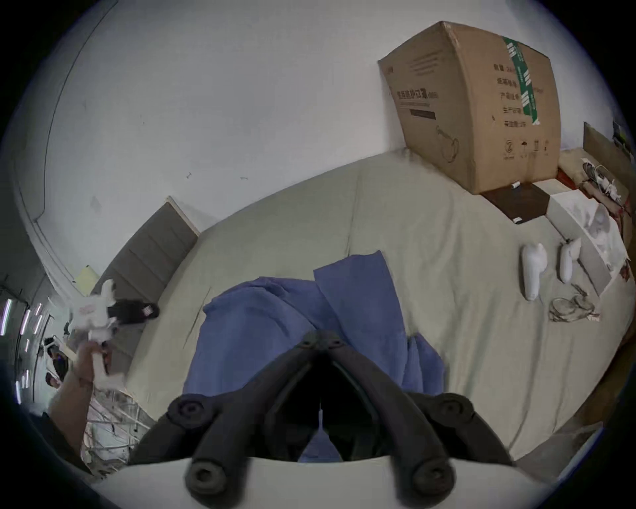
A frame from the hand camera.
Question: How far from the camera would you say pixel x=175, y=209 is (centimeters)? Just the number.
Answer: 107.2

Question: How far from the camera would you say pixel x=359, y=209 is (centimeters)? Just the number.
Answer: 56.6

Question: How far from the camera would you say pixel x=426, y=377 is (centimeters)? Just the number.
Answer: 19.8

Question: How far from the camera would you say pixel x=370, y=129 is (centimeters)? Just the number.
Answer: 81.2

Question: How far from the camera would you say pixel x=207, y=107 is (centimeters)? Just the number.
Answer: 69.2

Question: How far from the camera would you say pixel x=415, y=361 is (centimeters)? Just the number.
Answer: 21.8

